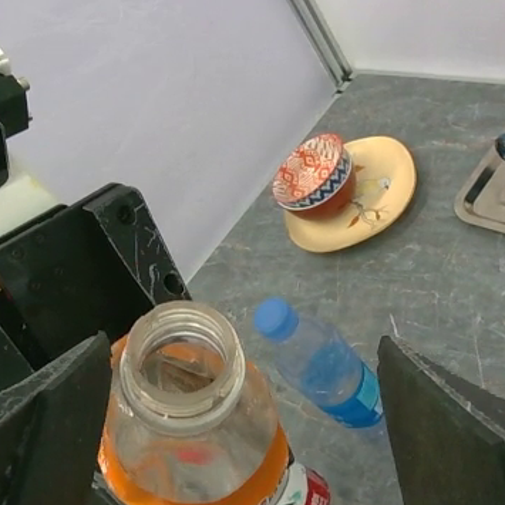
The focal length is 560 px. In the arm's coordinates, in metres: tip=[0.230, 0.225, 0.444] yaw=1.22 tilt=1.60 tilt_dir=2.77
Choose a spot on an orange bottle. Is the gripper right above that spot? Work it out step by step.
Orange bottle: at (192, 451)
Going straight down, the gripper lands at: (244, 349)
Gap right in the image ~ -0.018 m
Gap up in the image ~ -0.023 m
Image right, in the arm's axes = (cos(yaw), sin(yaw)) = (cos(1.22), sin(1.22)) = (0.344, 0.939)
Image up, in the arm's axes = (-sin(yaw), cos(yaw)) = (-0.939, 0.344)
Move = gap right * image right + gap up * image up = -0.018 * (0.344, 0.939) + (-0.023) * (-0.939, 0.344) = (0.015, -0.025) m
New position = tip + move = (0.230, 0.225) + (0.015, -0.025) = (0.245, 0.200) m
Length of the move = sqrt(0.015**2 + (-0.025)**2) = 0.029 m
Lined up (within 0.02 m)? 0.029 >= 0.02, so no
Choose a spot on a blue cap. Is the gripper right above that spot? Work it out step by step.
Blue cap: at (275, 319)
Going straight down, the gripper lands at: (244, 349)
Gap right in the image ~ -0.102 m (measured in the arm's xy plane; from this camera angle, the point appears right of the landing spot)
Gap up in the image ~ 0.184 m
Image right, in the arm's axes = (cos(yaw), sin(yaw)) = (cos(1.22), sin(1.22)) = (0.344, 0.939)
Image up, in the arm's axes = (-sin(yaw), cos(yaw)) = (-0.939, 0.344)
Move = gap right * image right + gap up * image up = -0.102 * (0.344, 0.939) + 0.184 * (-0.939, 0.344) = (-0.208, -0.032) m
New position = tip + move = (0.230, 0.225) + (-0.208, -0.032) = (0.022, 0.193) m
Length of the move = sqrt((-0.208)**2 + (-0.032)**2) = 0.210 m
Lined up (within 0.02 m)? 0.210 >= 0.02, so no
